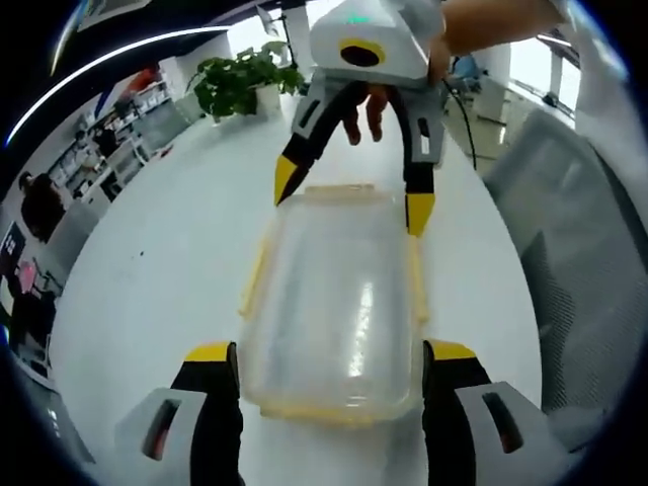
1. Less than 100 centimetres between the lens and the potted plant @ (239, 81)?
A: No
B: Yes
B: Yes
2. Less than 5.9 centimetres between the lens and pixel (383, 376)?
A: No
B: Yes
A: No
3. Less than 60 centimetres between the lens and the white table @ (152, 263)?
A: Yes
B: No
A: Yes
